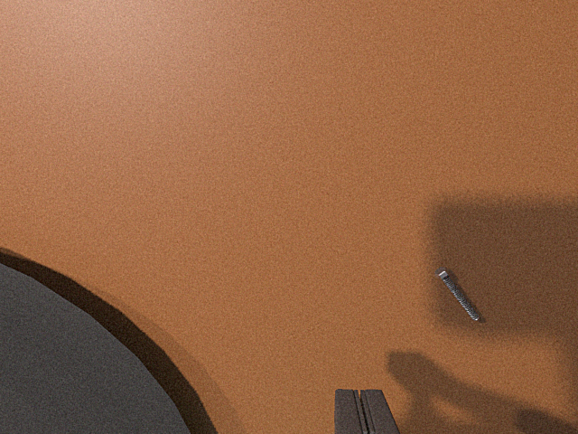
1. farther from camera: pixel (274, 342) or pixel (178, 27)?
Pixel (274, 342).
2. Tell me the distance from the camera to the bolt at pixel (455, 291). Report lengths in cm.
17.1 cm.
3. How far is the bolt at pixel (455, 291) to pixel (95, 144) (cm)?
14.7 cm.
4. What's the distance to pixel (172, 382) from the camera position (cm)?
18.1 cm.
5. what is distance of pixel (95, 144) to the camera
Report lengths in cm.
15.3 cm.
